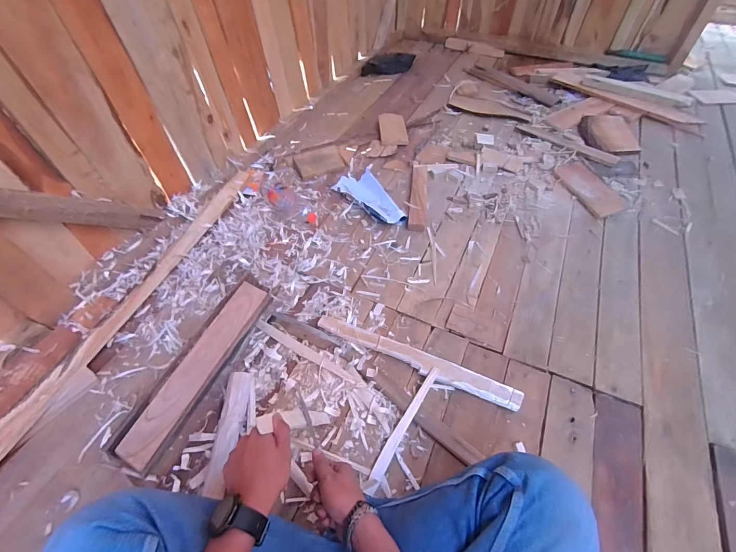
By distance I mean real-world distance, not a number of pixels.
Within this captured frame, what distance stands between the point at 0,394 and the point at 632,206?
158.9cm

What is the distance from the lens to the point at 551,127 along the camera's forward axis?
1364 mm

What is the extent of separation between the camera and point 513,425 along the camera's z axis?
694 mm

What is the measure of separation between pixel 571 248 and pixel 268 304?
810mm

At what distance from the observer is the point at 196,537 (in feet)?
1.380

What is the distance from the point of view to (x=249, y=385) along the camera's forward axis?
28.41 inches

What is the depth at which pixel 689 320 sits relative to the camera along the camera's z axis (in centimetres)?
82.8

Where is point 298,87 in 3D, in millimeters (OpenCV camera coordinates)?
(-266, -724, 1388)

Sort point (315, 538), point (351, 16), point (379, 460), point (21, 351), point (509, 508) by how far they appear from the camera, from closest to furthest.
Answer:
point (509, 508) → point (315, 538) → point (379, 460) → point (21, 351) → point (351, 16)

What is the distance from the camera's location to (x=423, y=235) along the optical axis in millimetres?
1012

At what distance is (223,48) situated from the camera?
1.033 m

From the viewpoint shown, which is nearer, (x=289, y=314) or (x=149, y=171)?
(x=289, y=314)

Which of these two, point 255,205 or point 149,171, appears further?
point 255,205

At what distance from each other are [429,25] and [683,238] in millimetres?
1678

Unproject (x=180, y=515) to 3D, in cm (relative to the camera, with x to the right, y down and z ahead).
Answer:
(-22.6, 28.9, 43.6)

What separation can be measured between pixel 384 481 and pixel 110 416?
527 mm

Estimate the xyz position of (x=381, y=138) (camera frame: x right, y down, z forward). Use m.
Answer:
(0.048, -0.483, 1.264)

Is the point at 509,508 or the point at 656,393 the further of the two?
the point at 656,393

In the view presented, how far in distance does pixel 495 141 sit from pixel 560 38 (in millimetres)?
908

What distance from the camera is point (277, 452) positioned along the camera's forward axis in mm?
467

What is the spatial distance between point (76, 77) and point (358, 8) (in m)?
1.283

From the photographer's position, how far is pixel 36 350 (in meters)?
0.725

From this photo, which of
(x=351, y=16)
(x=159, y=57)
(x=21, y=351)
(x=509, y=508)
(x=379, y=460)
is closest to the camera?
(x=509, y=508)
